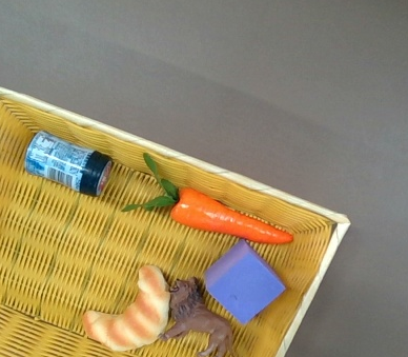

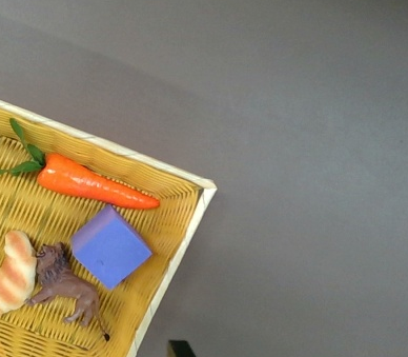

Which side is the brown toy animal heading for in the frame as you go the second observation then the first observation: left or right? Right
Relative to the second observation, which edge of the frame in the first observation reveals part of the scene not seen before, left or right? Left
